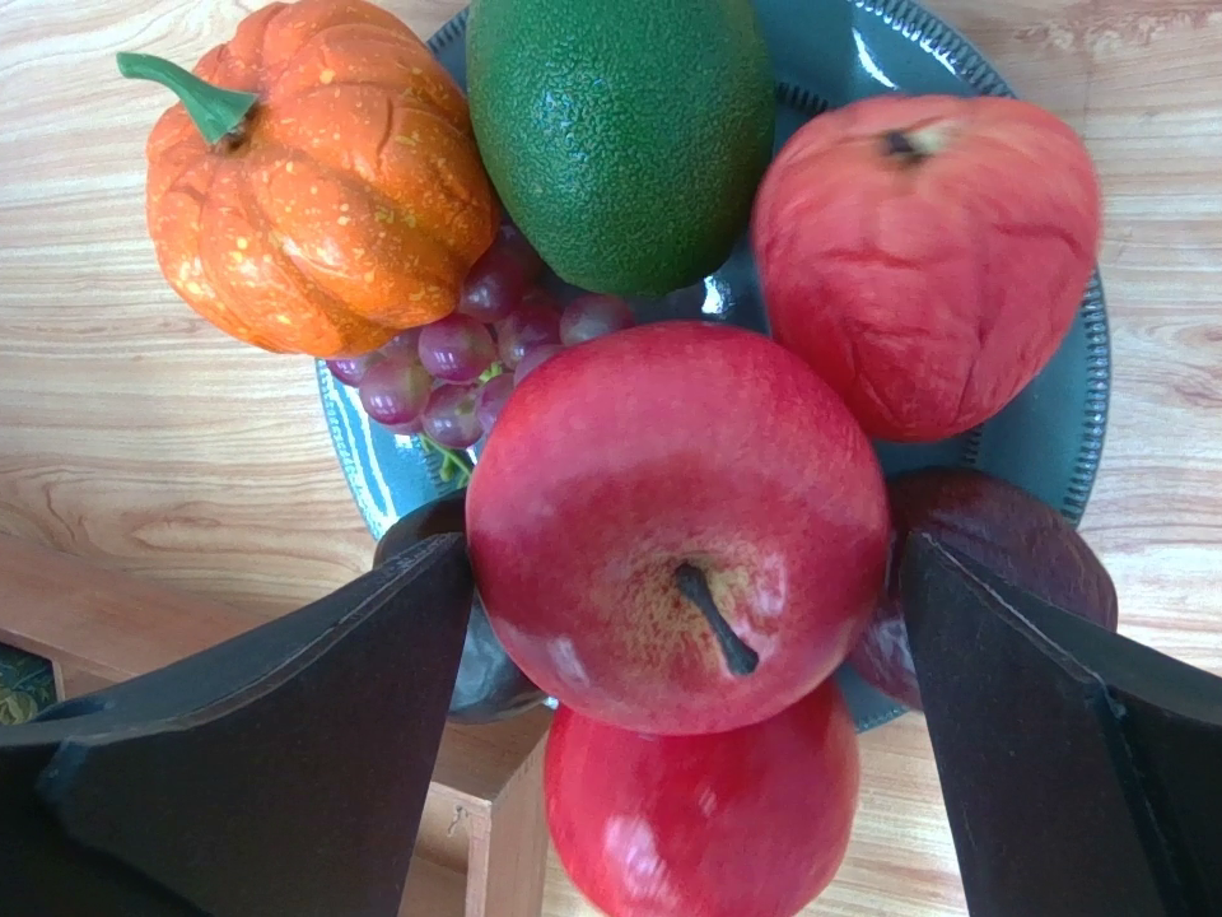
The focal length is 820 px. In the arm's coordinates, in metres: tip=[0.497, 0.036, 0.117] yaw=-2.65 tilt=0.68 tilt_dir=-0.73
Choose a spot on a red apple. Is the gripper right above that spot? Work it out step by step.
Red apple: pixel (646, 460)
Going straight down, the gripper lands at: (682, 550)
Error right in the picture ≈ 0.000 m
Error up in the picture ≈ 0.021 m
Picture right, in the arm's axes = (cos(yaw), sin(yaw)) = (cos(-2.65), sin(-2.65)) = (-0.882, -0.472)
Picture up, in the arm's axes = (-sin(yaw), cos(yaw)) = (0.472, -0.882)
Move = error right × picture right + error up × picture up = 0.000 × (-0.882, -0.472) + 0.021 × (0.472, -0.882) = (0.010, -0.019) m
Target = tip + move = (0.497, 0.036) + (0.010, -0.019) = (0.507, 0.017) m
Length of the move = √(0.010² + (-0.019)²) = 0.021 m
Lined up (within 0.02 m)? 0.021 ≥ 0.02, so no
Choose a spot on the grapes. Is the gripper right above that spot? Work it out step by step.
Grapes: pixel (437, 363)
Going straight down, the gripper lands at: (682, 550)
Error right in the picture ≈ -0.076 m
Error up in the picture ≈ 0.026 m
Picture right, in the arm's axes = (cos(yaw), sin(yaw)) = (cos(-2.65), sin(-2.65)) = (-0.882, -0.472)
Picture up, in the arm's axes = (-sin(yaw), cos(yaw)) = (0.472, -0.882)
Move = error right × picture right + error up × picture up = -0.076 × (-0.882, -0.472) + 0.026 × (0.472, -0.882) = (0.079, 0.013) m
Target = tip + move = (0.497, 0.036) + (0.079, 0.013) = (0.576, 0.049) m
Length of the move = √(0.079² + 0.013²) = 0.080 m
Lined up (within 0.02 m)? 0.080 ≥ 0.02, so no
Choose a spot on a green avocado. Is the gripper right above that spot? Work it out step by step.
Green avocado: pixel (618, 135)
Going straight down, the gripper lands at: (682, 550)
Error right in the picture ≈ -0.016 m
Error up in the picture ≈ 0.074 m
Picture right, in the arm's axes = (cos(yaw), sin(yaw)) = (cos(-2.65), sin(-2.65)) = (-0.882, -0.472)
Picture up, in the arm's axes = (-sin(yaw), cos(yaw)) = (0.472, -0.882)
Move = error right × picture right + error up × picture up = -0.016 × (-0.882, -0.472) + 0.074 × (0.472, -0.882) = (0.049, -0.058) m
Target = tip + move = (0.497, 0.036) + (0.049, -0.058) = (0.546, -0.022) m
Length of the move = √(0.049² + (-0.058)²) = 0.076 m
Lined up (within 0.02 m)? 0.076 ≥ 0.02, so no
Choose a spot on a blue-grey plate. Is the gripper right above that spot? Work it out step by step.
Blue-grey plate: pixel (1052, 410)
Going straight down, the gripper lands at: (682, 550)
Error right in the picture ≈ 0.071 m
Error up in the picture ≈ 0.015 m
Picture right, in the arm's axes = (cos(yaw), sin(yaw)) = (cos(-2.65), sin(-2.65)) = (-0.882, -0.472)
Picture up, in the arm's axes = (-sin(yaw), cos(yaw)) = (0.472, -0.882)
Move = error right × picture right + error up × picture up = 0.071 × (-0.882, -0.472) + 0.015 × (0.472, -0.882) = (-0.056, -0.047) m
Target = tip + move = (0.497, 0.036) + (-0.056, -0.047) = (0.441, -0.011) m
Length of the move = √((-0.056)² + (-0.047)²) = 0.073 m
Lined up (within 0.02 m)? 0.073 ≥ 0.02, so no
